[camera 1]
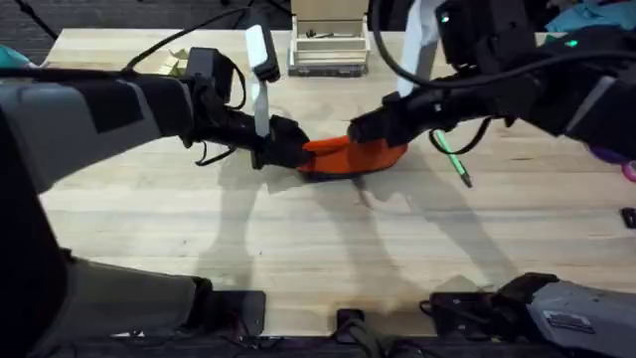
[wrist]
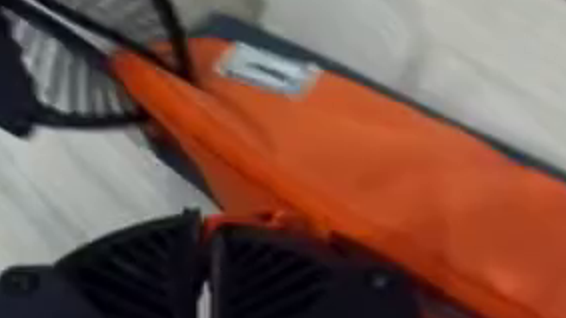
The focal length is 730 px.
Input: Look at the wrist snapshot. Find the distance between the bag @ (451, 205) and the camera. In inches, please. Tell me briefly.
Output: The bag @ (451, 205) is at a depth of 9.5in.
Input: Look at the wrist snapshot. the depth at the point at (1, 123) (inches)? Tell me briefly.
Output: The scene depth at the point at (1, 123) is 9.6in.
